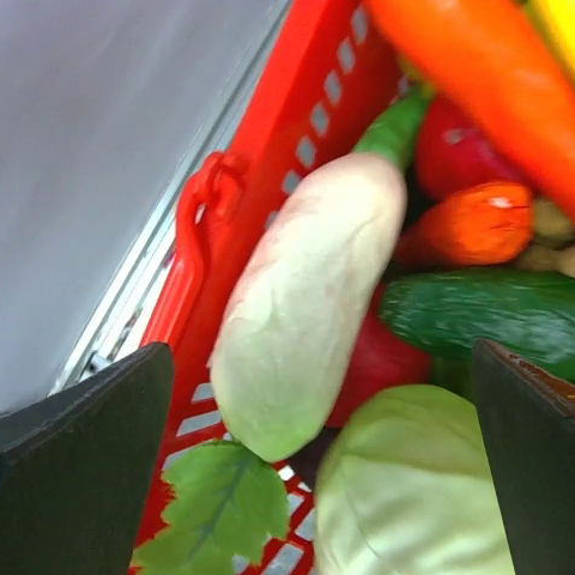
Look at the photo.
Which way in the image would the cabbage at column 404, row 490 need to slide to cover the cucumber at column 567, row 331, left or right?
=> right
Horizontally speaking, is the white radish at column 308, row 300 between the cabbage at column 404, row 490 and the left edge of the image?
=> yes
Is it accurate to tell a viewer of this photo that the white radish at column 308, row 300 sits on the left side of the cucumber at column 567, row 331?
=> yes
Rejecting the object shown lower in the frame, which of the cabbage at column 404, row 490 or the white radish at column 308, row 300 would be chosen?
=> the white radish
